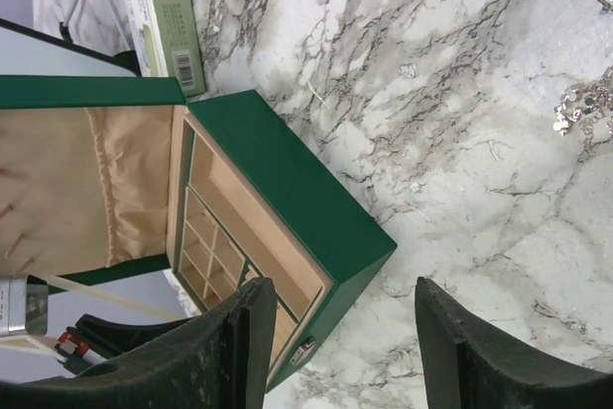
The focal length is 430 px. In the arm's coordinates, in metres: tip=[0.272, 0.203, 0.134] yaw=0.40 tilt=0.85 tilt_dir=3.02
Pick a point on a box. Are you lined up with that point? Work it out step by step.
Box: pixel (163, 26)
Going straight down, the gripper lands at: (509, 192)
Error right in the picture: about -0.288 m
Error up in the picture: about 0.075 m
Picture right, in the arm's axes = (cos(yaw), sin(yaw)) = (cos(0.40), sin(0.40)) = (0.921, 0.389)
Picture up, in the arm's axes = (-sin(yaw), cos(yaw)) = (-0.389, 0.921)
Move = error right * picture right + error up * picture up = -0.288 * (0.921, 0.389) + 0.075 * (-0.389, 0.921) = (-0.294, -0.043) m
Target = tip + move = (0.272, 0.203) + (-0.294, -0.043) = (-0.022, 0.160) m
Length of the move = sqrt((-0.294)^2 + (-0.043)^2) = 0.297 m
Lined up (within 0.02 m)? 0.297 >= 0.02, so no
